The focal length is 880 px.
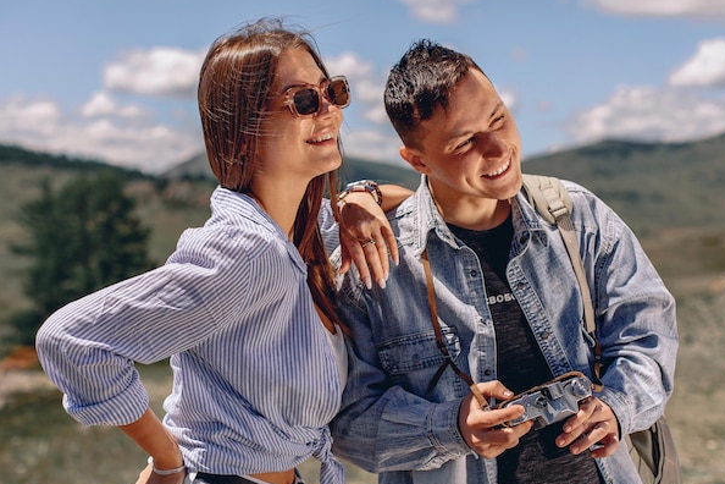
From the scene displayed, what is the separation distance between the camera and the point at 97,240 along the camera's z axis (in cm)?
3702

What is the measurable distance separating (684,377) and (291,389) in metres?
14.6

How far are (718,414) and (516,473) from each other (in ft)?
38.0

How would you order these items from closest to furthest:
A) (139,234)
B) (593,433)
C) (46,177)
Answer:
(593,433) < (139,234) < (46,177)

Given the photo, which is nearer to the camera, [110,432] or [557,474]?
[557,474]

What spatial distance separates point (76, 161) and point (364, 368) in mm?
60727

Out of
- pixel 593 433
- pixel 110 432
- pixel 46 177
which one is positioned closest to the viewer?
pixel 593 433

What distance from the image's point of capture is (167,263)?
237 cm

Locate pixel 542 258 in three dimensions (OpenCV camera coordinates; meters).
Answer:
(0.60, 0.05, 2.94)

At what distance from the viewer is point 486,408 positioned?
267 centimetres

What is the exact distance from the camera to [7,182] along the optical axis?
55238 mm

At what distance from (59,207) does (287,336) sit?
125 ft

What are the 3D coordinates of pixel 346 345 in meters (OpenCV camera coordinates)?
(-0.05, 0.34, 2.93)

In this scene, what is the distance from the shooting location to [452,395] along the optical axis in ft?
9.42

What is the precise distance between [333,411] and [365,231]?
0.60 m

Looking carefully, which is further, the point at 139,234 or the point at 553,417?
the point at 139,234

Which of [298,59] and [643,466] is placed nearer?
[298,59]

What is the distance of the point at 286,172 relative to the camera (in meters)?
2.65

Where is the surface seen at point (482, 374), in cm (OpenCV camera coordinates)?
(39, 43, 287)

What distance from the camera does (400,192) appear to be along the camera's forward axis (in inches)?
130

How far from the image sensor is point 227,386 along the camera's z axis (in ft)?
8.26

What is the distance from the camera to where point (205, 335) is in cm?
238

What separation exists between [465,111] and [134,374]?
1295 mm
